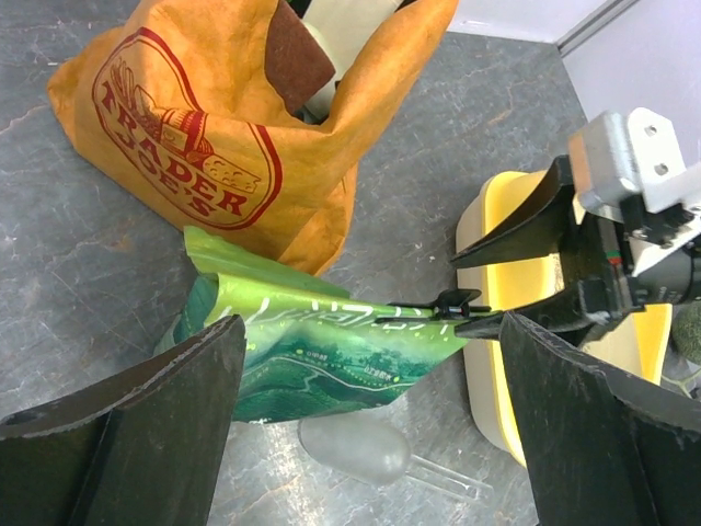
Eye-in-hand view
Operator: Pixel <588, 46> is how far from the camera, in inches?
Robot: Roughly 35.7 inches.
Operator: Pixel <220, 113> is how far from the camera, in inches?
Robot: Roughly 13.3 inches.
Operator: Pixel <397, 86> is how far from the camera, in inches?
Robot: Roughly 12.9 inches.
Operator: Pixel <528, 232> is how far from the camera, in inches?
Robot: Roughly 11.9 inches.
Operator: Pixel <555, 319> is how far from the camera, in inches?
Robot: Roughly 10.1 inches.
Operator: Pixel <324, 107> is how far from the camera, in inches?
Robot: Roughly 16.7 inches.
